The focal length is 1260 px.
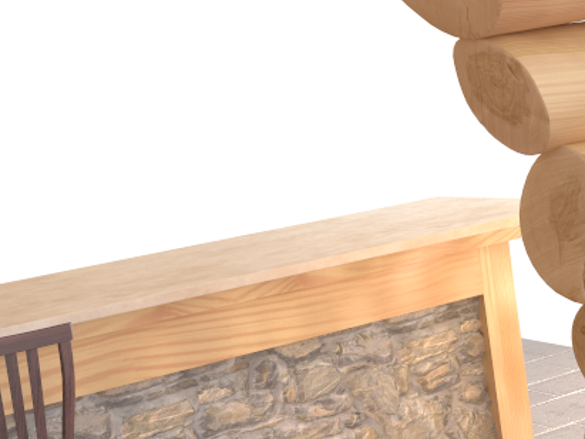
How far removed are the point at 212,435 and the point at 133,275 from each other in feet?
2.32

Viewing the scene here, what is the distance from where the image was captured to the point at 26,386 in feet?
14.3

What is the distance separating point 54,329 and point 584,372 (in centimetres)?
151

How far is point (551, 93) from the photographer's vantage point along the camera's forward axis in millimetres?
3307

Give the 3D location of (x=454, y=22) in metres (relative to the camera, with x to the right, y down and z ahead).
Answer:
(0.44, -0.53, 3.36)

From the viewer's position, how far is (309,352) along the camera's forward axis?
486cm

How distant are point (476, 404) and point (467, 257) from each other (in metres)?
0.63

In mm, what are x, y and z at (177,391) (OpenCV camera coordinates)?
(-412, 622, 4660)

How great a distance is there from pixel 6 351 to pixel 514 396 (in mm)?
2415

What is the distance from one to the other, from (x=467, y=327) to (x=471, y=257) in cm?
30

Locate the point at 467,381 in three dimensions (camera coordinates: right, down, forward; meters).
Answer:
(0.73, 0.68, 5.23)

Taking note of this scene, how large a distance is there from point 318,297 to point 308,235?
0.64 metres

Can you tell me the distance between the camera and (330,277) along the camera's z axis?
15.7ft

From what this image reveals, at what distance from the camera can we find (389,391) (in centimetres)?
501

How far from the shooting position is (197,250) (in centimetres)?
550

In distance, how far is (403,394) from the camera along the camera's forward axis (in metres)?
5.07

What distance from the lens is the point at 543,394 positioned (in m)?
7.02

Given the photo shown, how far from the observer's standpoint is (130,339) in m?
4.50
